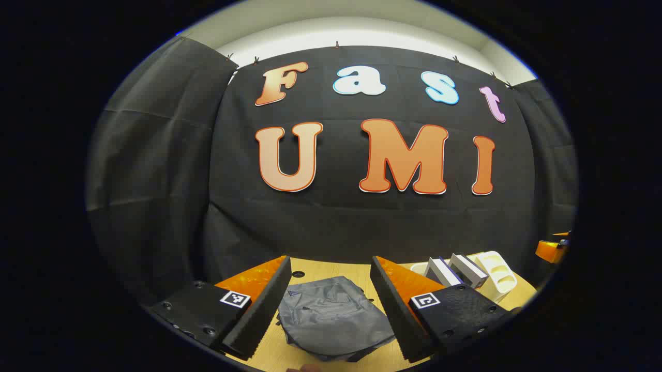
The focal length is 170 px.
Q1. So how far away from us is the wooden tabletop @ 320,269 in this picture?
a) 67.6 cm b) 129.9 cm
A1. a) 67.6 cm

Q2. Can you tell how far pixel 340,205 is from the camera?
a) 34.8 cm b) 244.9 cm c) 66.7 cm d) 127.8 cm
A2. c) 66.7 cm

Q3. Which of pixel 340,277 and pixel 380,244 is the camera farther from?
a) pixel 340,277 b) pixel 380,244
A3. b) pixel 380,244

